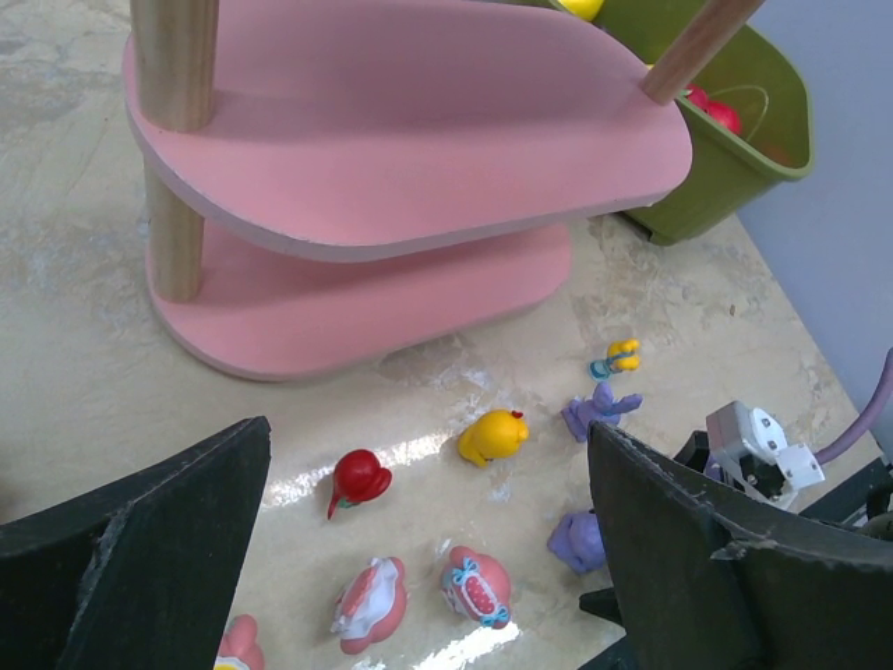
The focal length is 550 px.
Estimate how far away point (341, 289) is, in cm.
43.2
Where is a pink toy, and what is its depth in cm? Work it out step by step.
Position in the image: (370, 610)
Opposite edges: (348, 584), (395, 628)
Apparent size = sqrt((395 - 348)**2 + (628 - 584)**2) = 64 px
Physical size ~ 3.8 cm
Depth = focal length * physical size / apparent size = 550 * 3.8 / 64 = 32.7 cm
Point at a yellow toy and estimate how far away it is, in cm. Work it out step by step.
Position in the image: (497, 433)
Opposite edges: (483, 415), (500, 457)
Apparent size = sqrt((500 - 483)**2 + (457 - 415)**2) = 45 px
Physical size ~ 3.4 cm
Depth = focal length * physical size / apparent size = 550 * 3.4 / 45 = 41.6 cm
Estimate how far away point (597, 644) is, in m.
0.424
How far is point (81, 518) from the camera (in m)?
0.077
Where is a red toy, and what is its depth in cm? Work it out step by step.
Position in the image: (360, 480)
Opposite edges: (343, 458), (362, 501)
Apparent size = sqrt((362 - 343)**2 + (501 - 458)**2) = 47 px
Physical size ~ 3.1 cm
Depth = focal length * physical size / apparent size = 550 * 3.1 / 47 = 36.3 cm
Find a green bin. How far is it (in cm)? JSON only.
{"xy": [748, 76], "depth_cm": 70.8}
